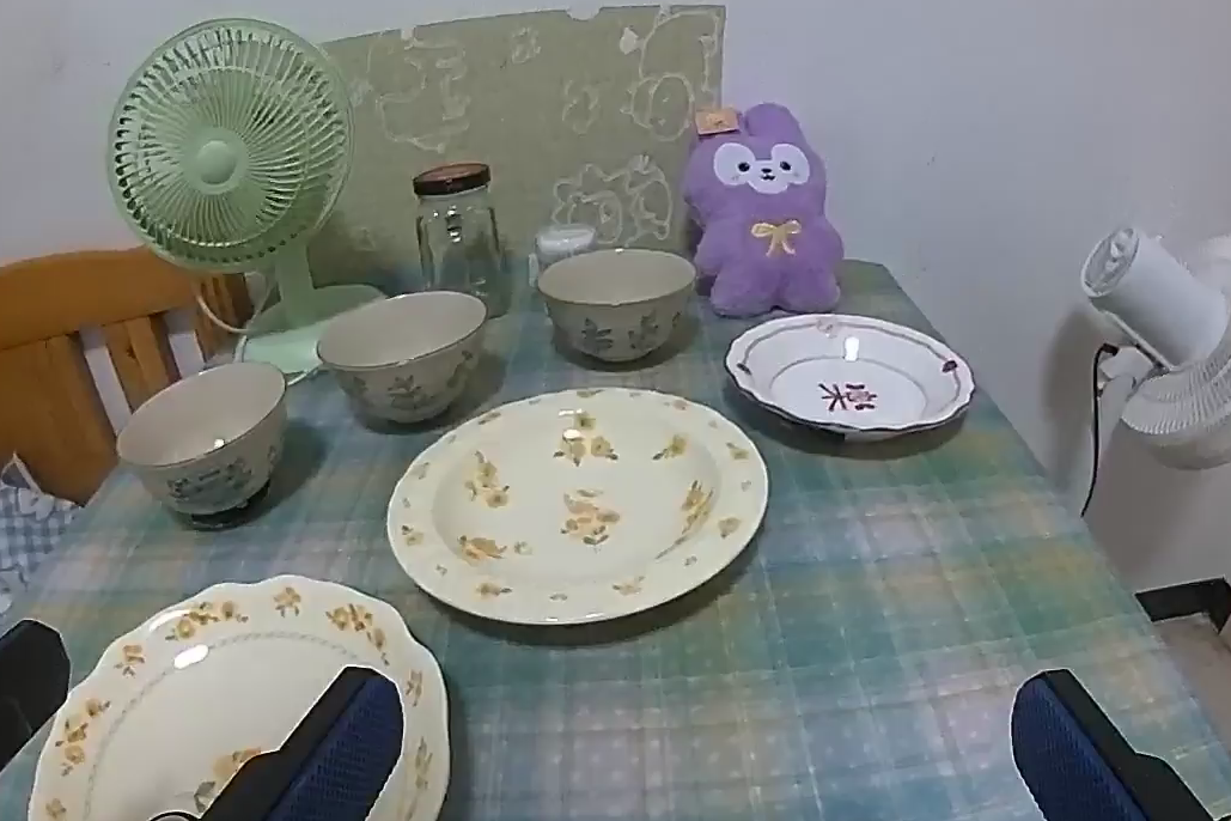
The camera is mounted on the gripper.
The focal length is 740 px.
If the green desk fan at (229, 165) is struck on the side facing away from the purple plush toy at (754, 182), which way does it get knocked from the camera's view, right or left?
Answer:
right
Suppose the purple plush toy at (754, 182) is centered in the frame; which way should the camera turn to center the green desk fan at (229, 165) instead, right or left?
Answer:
left
